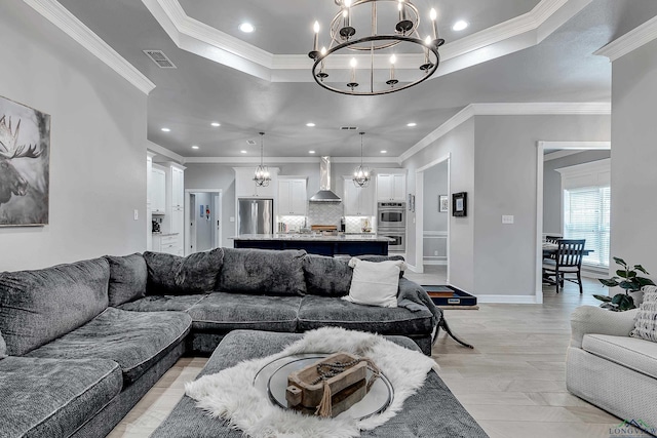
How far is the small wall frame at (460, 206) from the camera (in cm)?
507.8
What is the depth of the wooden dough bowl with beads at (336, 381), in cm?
128.7
